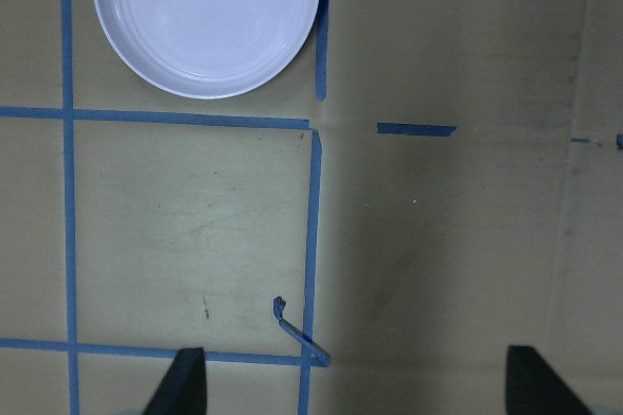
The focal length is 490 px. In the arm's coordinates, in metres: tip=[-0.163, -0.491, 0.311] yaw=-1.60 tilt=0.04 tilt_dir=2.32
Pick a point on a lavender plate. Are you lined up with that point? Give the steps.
Lavender plate: at (208, 4)
Where the gripper would land: (343, 190)
Offset right in the picture ≈ -0.124 m
Offset up in the picture ≈ 0.174 m
Picture right, in the arm's axes = (cos(yaw), sin(yaw)) = (cos(-1.60), sin(-1.60)) = (-0.029, -1.000)
Picture up, in the arm's axes = (-sin(yaw), cos(yaw)) = (1.000, -0.029)
Move = offset right · picture right + offset up · picture up = -0.124 · (-0.029, -1.000) + 0.174 · (1.000, -0.029) = (0.178, 0.119) m
Goal = tip + move = (-0.163, -0.491) + (0.178, 0.119) = (0.015, -0.372) m
Length of the move = √(0.178² + 0.119²) = 0.214 m
Lined up (within 0.02 m)? 0.214 ≥ 0.02, so no
